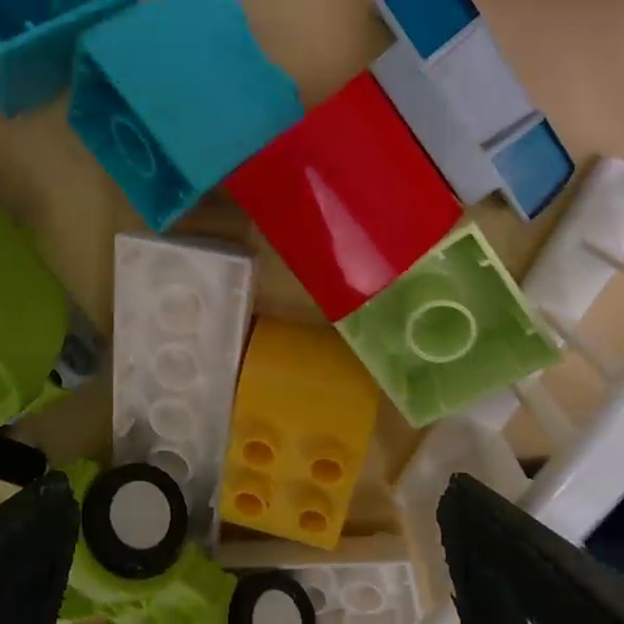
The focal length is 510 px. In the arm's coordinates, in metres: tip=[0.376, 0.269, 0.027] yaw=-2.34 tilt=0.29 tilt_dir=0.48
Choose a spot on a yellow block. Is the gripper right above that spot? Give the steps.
Yellow block: at (302, 429)
Where the gripper would land: (286, 425)
Error right in the picture ≈ 0.004 m
Error up in the picture ≈ -0.001 m
Picture right, in the arm's axes = (cos(yaw), sin(yaw)) = (cos(-2.34), sin(-2.34)) = (-0.696, -0.718)
Picture up, in the arm's axes = (-sin(yaw), cos(yaw)) = (0.718, -0.696)
Move = error right * picture right + error up * picture up = 0.004 * (-0.696, -0.718) + (-0.001) * (0.718, -0.696) = (-0.004, -0.002) m
New position = tip + move = (0.376, 0.269) + (-0.004, -0.002) = (0.372, 0.267) m
Length of the move = sqrt((-0.004)^2 + (-0.002)^2) = 0.004 m
Lined up (within 0.02 m)? 0.004 < 0.02, so yes
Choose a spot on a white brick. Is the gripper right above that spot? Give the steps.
White brick: at (177, 351)
Where the gripper would land: (286, 425)
Error right in the picture ≈ -0.028 m
Error up in the picture ≈ 0.015 m
Picture right, in the arm's axes = (cos(yaw), sin(yaw)) = (cos(-2.34), sin(-2.34)) = (-0.696, -0.718)
Picture up, in the arm's axes = (-sin(yaw), cos(yaw)) = (0.718, -0.696)
Move = error right * picture right + error up * picture up = -0.028 * (-0.696, -0.718) + 0.015 * (0.718, -0.696) = (0.030, 0.010) m
New position = tip + move = (0.376, 0.269) + (0.030, 0.010) = (0.406, 0.279) m
Length of the move = sqrt(0.030^2 + 0.010^2) = 0.032 m
Lined up (within 0.02 m)? 0.032 >= 0.02, so no
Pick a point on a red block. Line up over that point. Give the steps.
Red block: at (346, 194)
Where the gripper would land: (286, 425)
Error right in the picture ≈ 0.011 m
Error up in the picture ≈ 0.054 m
Picture right, in the arm's axes = (cos(yaw), sin(yaw)) = (cos(-2.34), sin(-2.34)) = (-0.696, -0.718)
Picture up, in the arm's axes = (-sin(yaw), cos(yaw)) = (0.718, -0.696)
Move = error right * picture right + error up * picture up = 0.011 * (-0.696, -0.718) + 0.054 * (0.718, -0.696) = (0.031, -0.045) m
New position = tip + move = (0.376, 0.269) + (0.031, -0.045) = (0.407, 0.224) m
Length of the move = sqrt(0.031^2 + (-0.045)^2) = 0.055 m
Lined up to begin with (within 0.02 m)? 0.055 >= 0.02, so no
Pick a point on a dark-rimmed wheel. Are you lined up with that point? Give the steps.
Dark-rimmed wheel: at (133, 520)
Where the gripper would land: (286, 425)
Error right in the picture ≈ -0.037 m
Error up in the picture ≈ -0.027 m
Picture right, in the arm's axes = (cos(yaw), sin(yaw)) = (cos(-2.34), sin(-2.34)) = (-0.696, -0.718)
Picture up, in the arm's axes = (-sin(yaw), cos(yaw)) = (0.718, -0.696)
Move = error right * picture right + error up * picture up = -0.037 * (-0.696, -0.718) + (-0.027) * (0.718, -0.696) = (0.006, 0.045) m
New position = tip + move = (0.376, 0.269) + (0.006, 0.045) = (0.382, 0.314) m
Length of the move = sqrt(0.006^2 + 0.045^2) = 0.045 m
Lined up (within 0.02 m)? 0.045 >= 0.02, so no
